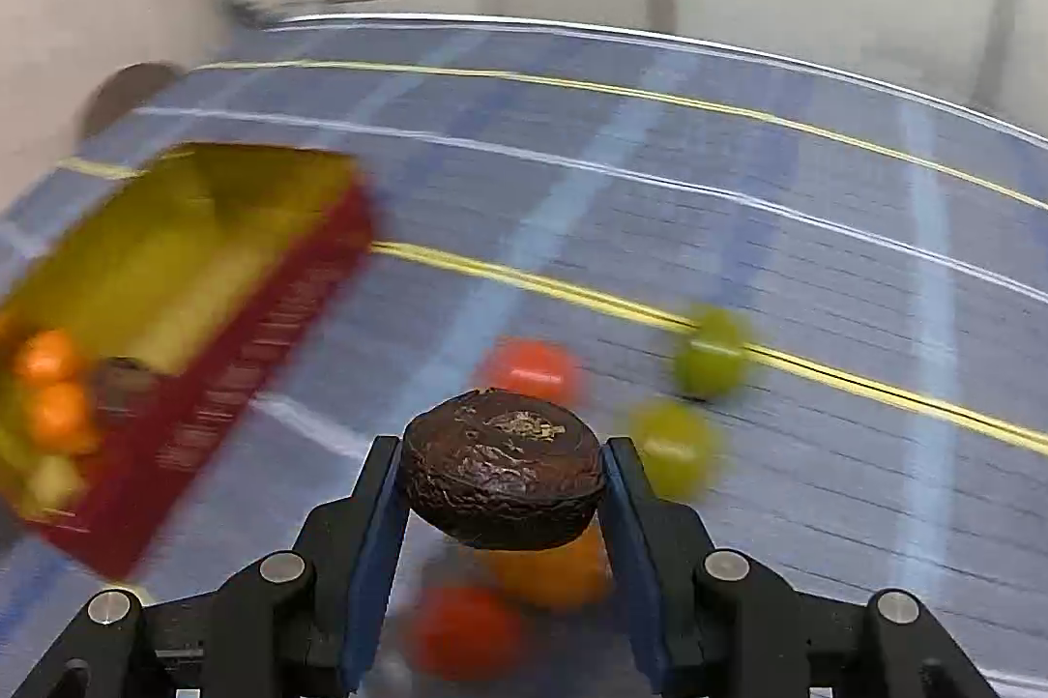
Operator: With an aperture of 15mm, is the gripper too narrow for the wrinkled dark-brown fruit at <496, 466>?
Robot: yes
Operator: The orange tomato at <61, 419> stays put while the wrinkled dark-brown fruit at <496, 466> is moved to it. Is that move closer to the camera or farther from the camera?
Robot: farther
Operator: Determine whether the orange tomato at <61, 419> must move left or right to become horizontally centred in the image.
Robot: right
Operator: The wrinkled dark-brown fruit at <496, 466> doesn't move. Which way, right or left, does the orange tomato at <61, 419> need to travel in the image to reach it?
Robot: right
